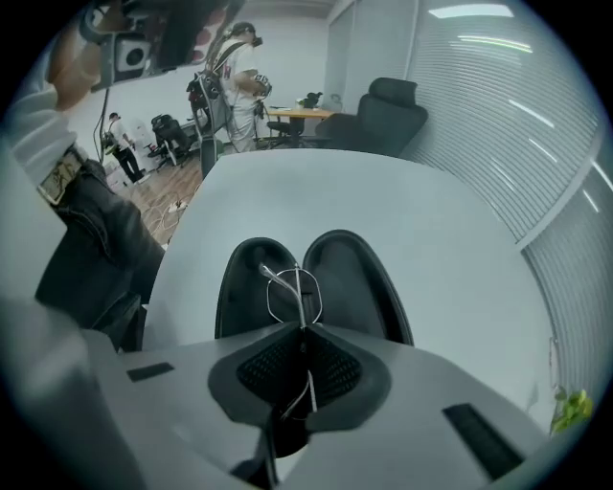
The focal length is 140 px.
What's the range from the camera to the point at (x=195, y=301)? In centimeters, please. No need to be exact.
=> The depth is 12 centimeters.
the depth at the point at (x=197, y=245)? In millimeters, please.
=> Depth: 159 millimeters.
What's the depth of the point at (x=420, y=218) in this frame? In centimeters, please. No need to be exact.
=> About 22 centimeters from the camera.
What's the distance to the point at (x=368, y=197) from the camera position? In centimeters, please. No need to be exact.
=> It's 24 centimeters away.
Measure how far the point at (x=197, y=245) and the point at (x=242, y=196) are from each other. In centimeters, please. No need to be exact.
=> They're about 11 centimeters apart.
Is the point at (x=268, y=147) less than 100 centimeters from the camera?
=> no
